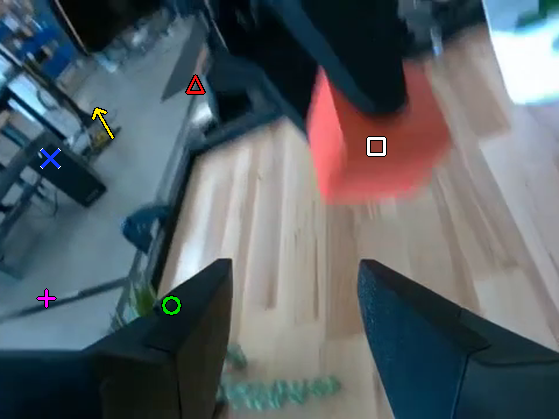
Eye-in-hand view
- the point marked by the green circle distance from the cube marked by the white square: 0.07 metres.
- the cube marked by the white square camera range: 0.10 metres.
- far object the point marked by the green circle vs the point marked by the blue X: The point marked by the blue X.
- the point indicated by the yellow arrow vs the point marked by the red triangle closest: The point marked by the red triangle.
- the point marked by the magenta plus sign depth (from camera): 2.72 metres.
